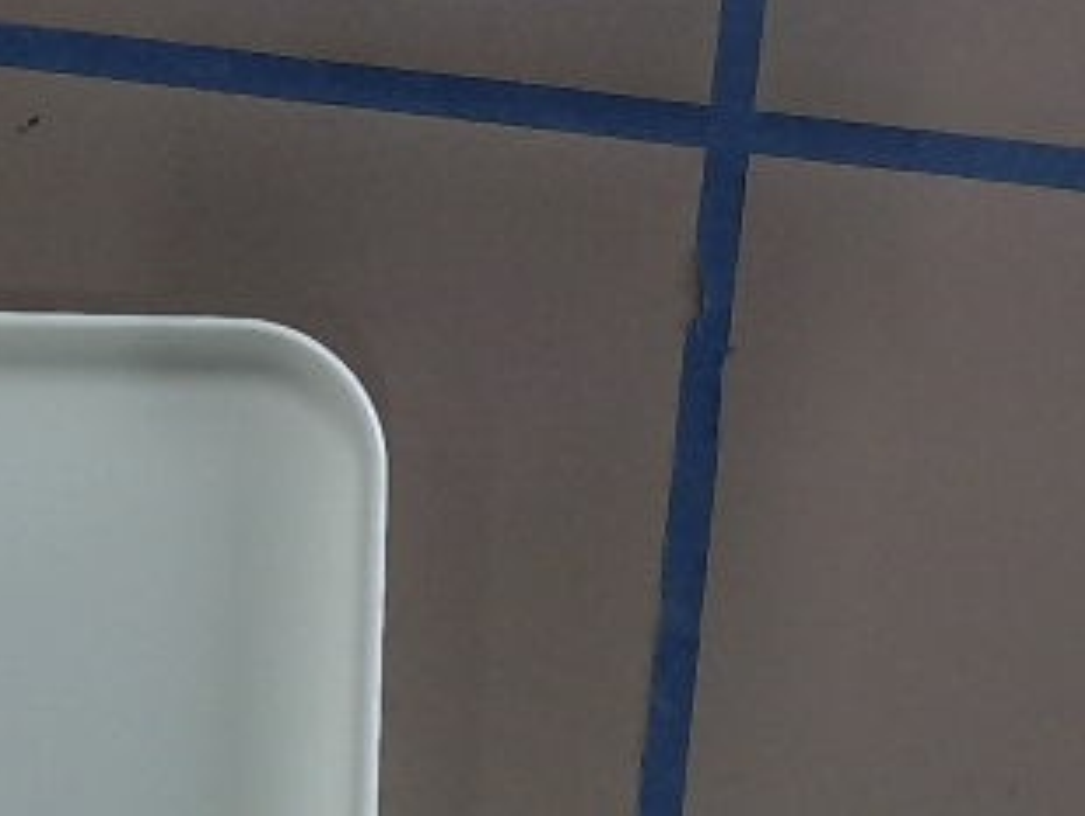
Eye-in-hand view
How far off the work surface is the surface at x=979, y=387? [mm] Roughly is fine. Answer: 0
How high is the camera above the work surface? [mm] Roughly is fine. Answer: 364
